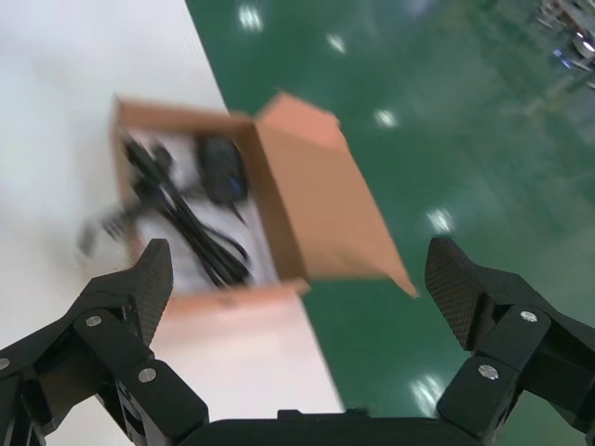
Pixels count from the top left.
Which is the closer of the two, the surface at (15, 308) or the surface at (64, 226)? the surface at (15, 308)
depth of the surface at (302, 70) 1978 mm
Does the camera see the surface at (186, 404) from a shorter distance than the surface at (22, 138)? yes
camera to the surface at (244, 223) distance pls 490 mm
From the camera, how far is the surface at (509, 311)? 101 mm
